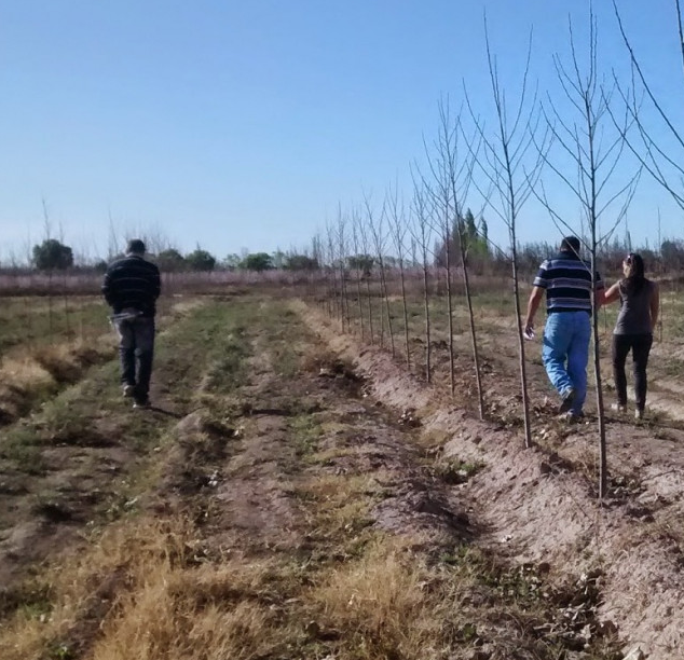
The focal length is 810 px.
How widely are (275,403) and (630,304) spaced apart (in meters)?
4.73

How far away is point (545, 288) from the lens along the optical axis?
26.4 feet

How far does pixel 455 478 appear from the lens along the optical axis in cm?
718

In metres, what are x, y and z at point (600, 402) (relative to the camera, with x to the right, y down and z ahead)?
(1.68, 0.47, 5.29)

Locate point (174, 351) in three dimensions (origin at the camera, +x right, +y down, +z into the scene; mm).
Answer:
(-3638, 455, 17560)

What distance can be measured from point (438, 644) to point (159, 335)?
1930cm

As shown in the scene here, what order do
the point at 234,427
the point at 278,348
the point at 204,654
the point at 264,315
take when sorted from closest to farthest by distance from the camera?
the point at 204,654 → the point at 234,427 → the point at 278,348 → the point at 264,315

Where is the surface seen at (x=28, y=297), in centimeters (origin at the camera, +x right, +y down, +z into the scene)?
(-1563, -164, 4031)

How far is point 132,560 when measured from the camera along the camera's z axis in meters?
4.79

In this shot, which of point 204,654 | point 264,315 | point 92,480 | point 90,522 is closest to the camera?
point 204,654

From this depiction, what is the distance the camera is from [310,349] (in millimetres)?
18246

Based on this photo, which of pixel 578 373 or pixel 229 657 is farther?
pixel 578 373

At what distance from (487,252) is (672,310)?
52.7ft

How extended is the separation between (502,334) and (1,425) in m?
14.8

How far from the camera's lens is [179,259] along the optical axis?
231ft

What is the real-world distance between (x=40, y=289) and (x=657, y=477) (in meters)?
45.5

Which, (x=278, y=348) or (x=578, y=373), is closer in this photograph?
(x=578, y=373)

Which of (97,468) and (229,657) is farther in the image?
(97,468)

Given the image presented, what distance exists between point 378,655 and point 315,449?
14.5 ft

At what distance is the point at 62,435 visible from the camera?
8568 mm

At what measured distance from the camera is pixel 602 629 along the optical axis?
412cm

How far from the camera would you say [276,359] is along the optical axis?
16105 mm

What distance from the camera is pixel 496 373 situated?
1343cm
